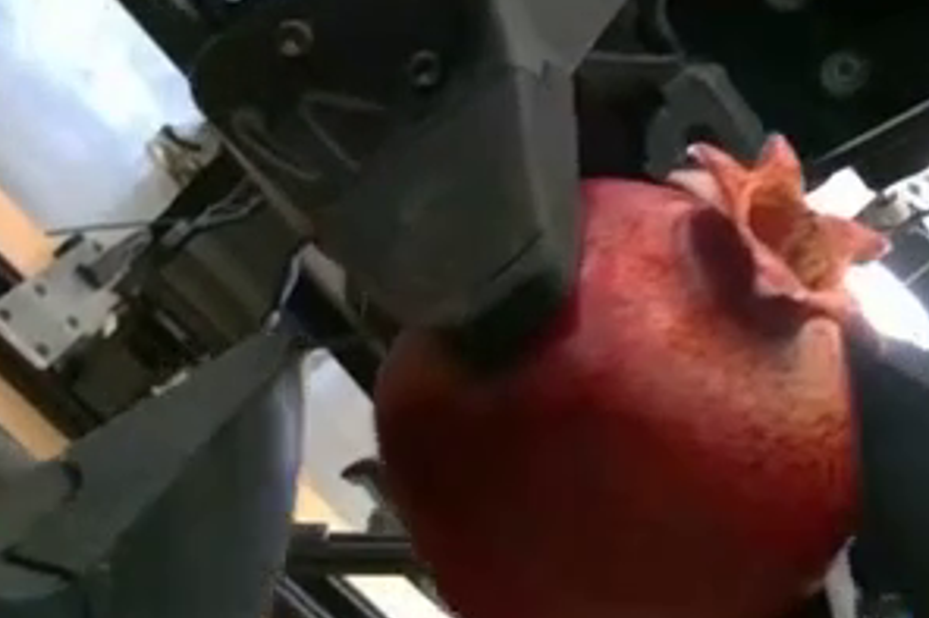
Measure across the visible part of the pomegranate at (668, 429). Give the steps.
Real span ≈ 3.3 cm
Edges: (567, 309), (806, 591)
Span in the image = √((806 − 567)² + (591 − 309)²) = 370 px
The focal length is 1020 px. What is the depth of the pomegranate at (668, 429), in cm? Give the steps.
Distance = focal length × real span ÷ span in the image = 1020 × 3.3 ÷ 370 = 9.1 cm
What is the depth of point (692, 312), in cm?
8.7
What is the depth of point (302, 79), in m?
0.14
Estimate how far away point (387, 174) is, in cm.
11.2
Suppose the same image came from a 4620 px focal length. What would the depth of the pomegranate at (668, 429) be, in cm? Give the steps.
Distance = focal length × real span ÷ span in the image = 4620 × 3.3 ÷ 370 = 41.2 cm
